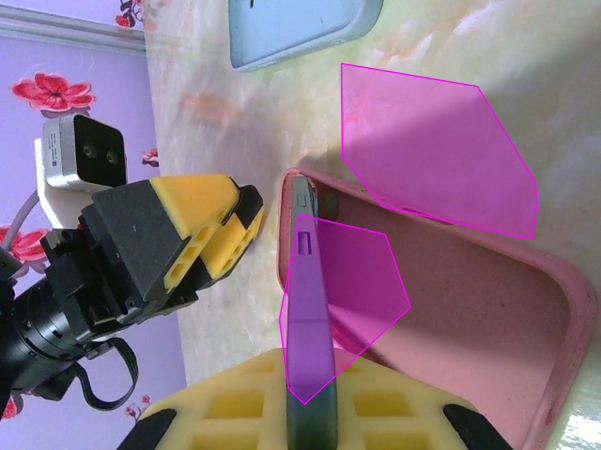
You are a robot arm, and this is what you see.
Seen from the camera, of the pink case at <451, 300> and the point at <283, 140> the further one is the point at <283, 140>.
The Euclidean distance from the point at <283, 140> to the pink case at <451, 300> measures 141 mm.
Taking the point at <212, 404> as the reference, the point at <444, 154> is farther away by 54 mm.
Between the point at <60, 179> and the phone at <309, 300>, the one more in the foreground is the phone at <309, 300>.
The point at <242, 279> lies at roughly 300 mm from the camera.
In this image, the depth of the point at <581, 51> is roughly 89 mm.
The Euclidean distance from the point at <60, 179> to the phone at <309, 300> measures 196 mm.
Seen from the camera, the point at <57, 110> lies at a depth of 625 mm.
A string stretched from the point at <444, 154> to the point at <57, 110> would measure 709 mm.
